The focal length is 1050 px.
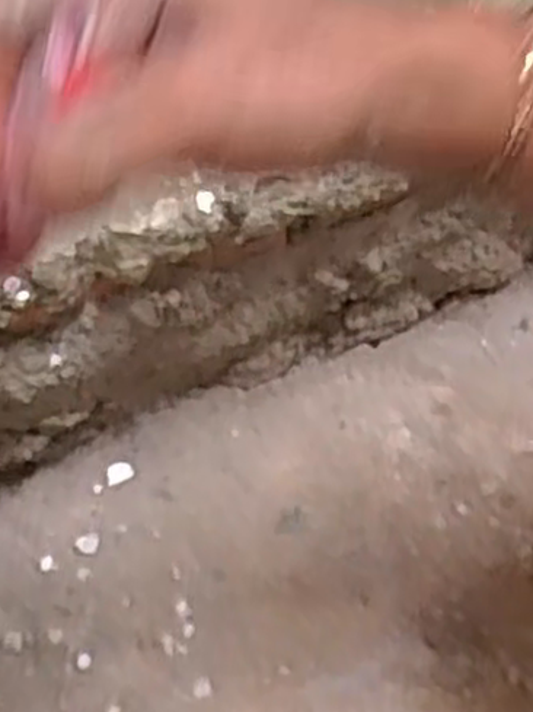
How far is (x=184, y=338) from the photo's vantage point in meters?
0.583

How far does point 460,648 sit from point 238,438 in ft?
0.565

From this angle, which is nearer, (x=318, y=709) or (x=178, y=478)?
(x=318, y=709)

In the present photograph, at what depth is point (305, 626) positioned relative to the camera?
0.590 meters

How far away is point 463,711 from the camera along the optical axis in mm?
559

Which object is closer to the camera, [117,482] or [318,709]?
[318,709]

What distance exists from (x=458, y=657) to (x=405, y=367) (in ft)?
0.564

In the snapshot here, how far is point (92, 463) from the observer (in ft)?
2.091

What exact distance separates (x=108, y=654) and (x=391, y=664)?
146mm

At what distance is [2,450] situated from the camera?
0.603 meters

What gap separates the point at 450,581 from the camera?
59.4 cm

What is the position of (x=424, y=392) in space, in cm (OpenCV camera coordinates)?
(9.8, 2.1, 65.3)

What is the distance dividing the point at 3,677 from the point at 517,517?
0.931 feet

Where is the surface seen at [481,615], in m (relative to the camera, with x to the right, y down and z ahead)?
(0.115, 0.135, 0.583)

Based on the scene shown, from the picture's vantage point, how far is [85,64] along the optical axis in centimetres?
21.9

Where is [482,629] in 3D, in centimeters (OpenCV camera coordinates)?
(11.5, 14.2, 57.9)

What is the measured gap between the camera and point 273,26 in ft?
0.738

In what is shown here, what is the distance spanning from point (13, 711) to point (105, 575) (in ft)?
0.252

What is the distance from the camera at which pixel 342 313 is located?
63.8 centimetres

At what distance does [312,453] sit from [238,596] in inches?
3.59
